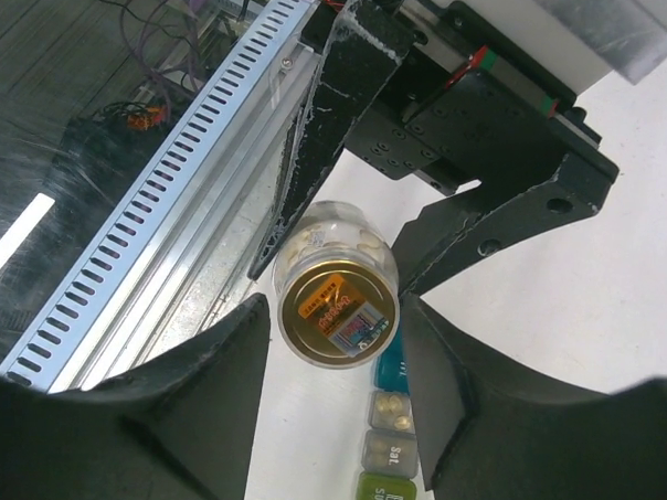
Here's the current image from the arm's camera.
[request] From the camera, how far is the point at [385, 431]? Use centimetres. Roughly is fine.
[reply] 31 cm
[request] From the camera, how far is the point at [235, 105]? Use centimetres. Roughly is fine.
[reply] 39 cm
[request] From the camera, how far is the point at [635, 204]? Use centimetres. Roughly is fine.
[reply] 42 cm
[request] From the camera, how far is the point at [536, 302]? Use centimetres. Roughly is fine.
[reply] 37 cm
[request] From the camera, how far is the point at [331, 216]? Use centimetres. Roughly is fine.
[reply] 17 cm
[request] From the camera, how far is the point at [173, 24]? Use centimetres. Roughly is fine.
[reply] 41 cm
[request] At what distance from the camera does the point at [617, 412] appear? Use centimetres. Roughly is fine.
[reply] 4 cm
